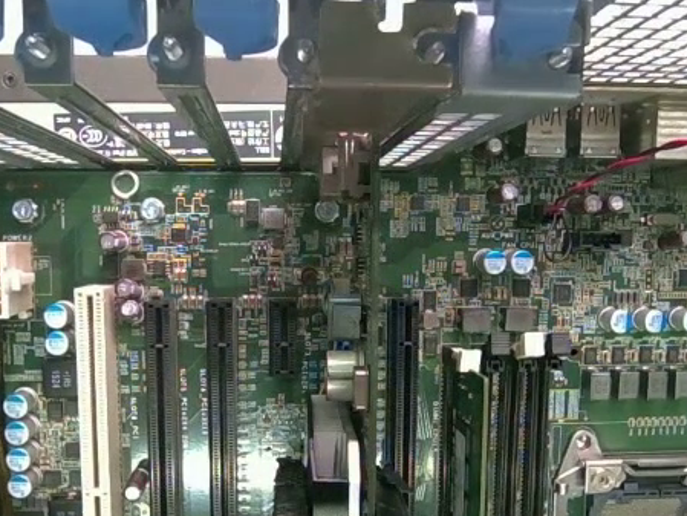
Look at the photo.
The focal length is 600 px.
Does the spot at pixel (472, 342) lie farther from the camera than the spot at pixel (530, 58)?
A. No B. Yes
B. Yes
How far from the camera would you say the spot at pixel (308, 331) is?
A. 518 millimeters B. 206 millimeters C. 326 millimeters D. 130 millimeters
B. 206 millimeters
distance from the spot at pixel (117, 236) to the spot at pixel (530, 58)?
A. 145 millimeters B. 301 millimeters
A. 145 millimeters
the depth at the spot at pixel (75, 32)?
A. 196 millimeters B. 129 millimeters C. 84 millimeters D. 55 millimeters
C. 84 millimeters
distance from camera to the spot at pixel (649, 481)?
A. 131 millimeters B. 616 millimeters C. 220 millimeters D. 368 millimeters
C. 220 millimeters
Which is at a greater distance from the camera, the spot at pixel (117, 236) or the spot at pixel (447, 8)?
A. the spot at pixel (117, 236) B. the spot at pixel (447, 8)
A. the spot at pixel (117, 236)
